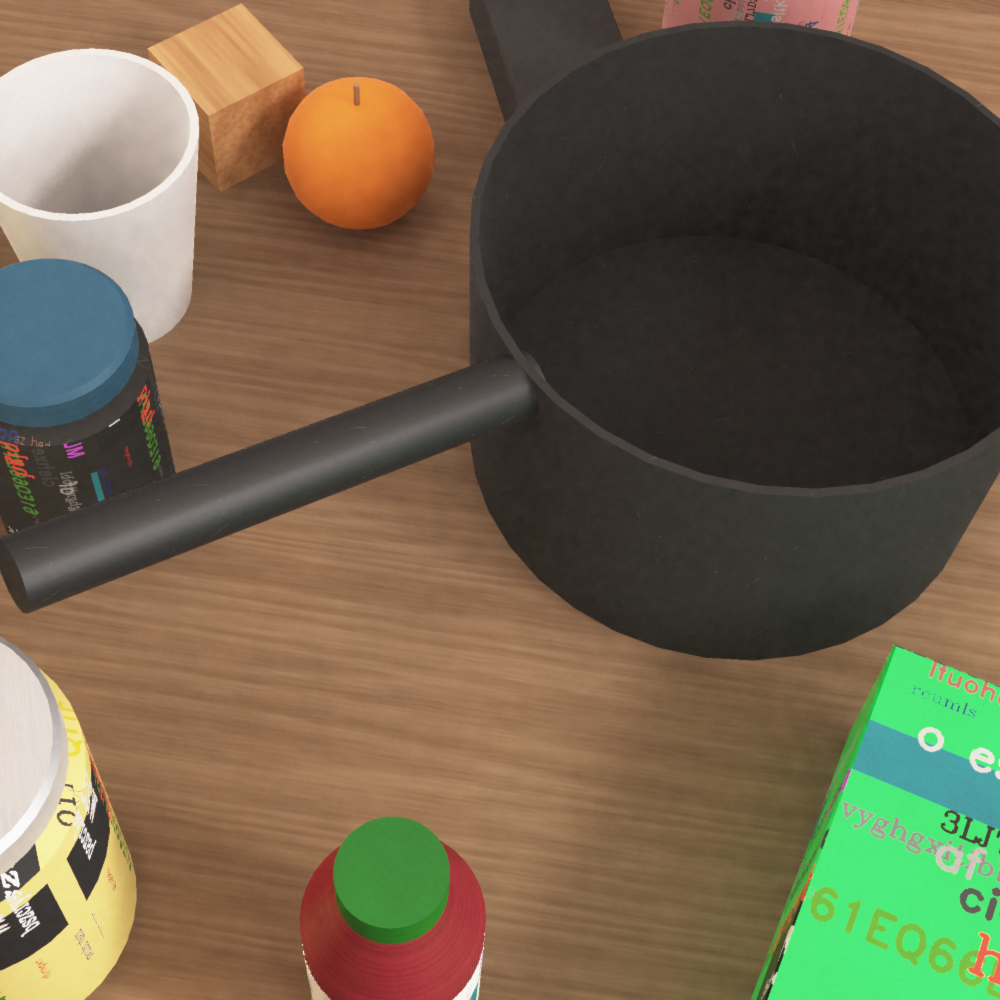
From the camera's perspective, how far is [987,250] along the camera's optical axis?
63.8 cm

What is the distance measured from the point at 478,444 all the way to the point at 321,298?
109 mm

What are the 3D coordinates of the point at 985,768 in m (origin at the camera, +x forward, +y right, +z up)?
(0.532, 0.147, -0.081)

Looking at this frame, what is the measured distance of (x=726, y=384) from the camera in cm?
68.1

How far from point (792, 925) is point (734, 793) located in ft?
0.312

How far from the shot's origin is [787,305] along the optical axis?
0.703m

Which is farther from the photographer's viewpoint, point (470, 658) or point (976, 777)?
point (470, 658)

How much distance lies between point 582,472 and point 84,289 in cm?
17.0

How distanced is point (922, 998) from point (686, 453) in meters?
0.236

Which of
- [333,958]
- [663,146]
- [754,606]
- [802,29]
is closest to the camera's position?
[333,958]

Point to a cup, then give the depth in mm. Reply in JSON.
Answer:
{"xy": [101, 161], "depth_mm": 678}

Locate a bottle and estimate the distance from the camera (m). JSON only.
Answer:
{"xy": [393, 918], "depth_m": 0.448}

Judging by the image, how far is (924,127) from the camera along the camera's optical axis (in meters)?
0.635

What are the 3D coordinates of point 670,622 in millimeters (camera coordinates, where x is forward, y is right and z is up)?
(606, 59, -42)

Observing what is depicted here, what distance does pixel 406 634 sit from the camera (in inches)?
24.55

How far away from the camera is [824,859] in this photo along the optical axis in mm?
515

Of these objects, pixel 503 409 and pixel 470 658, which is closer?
pixel 503 409

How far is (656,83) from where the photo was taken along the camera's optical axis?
642mm

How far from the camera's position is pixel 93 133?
0.667m
